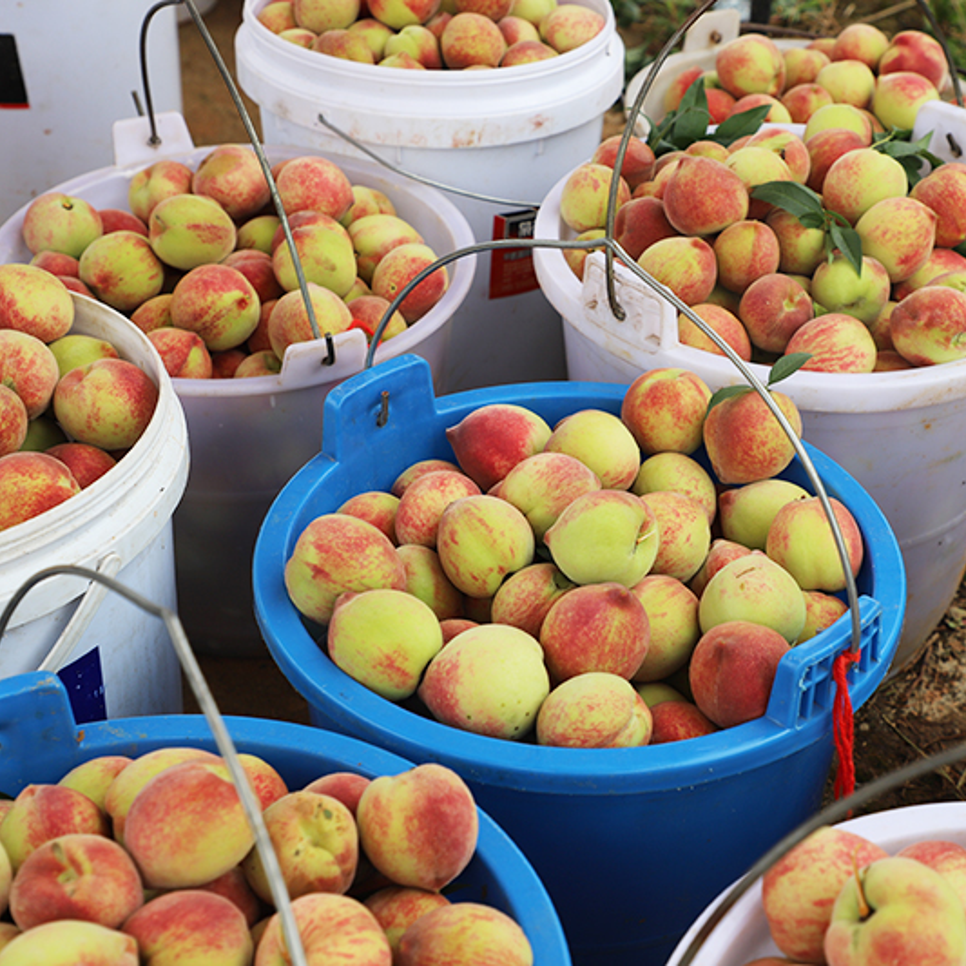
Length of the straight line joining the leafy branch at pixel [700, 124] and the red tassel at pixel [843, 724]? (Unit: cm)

63

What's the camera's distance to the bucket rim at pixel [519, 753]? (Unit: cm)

86

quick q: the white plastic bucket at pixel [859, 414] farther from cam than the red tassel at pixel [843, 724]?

yep

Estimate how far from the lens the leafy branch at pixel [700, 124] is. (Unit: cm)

133

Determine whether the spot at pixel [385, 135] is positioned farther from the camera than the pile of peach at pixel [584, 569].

yep

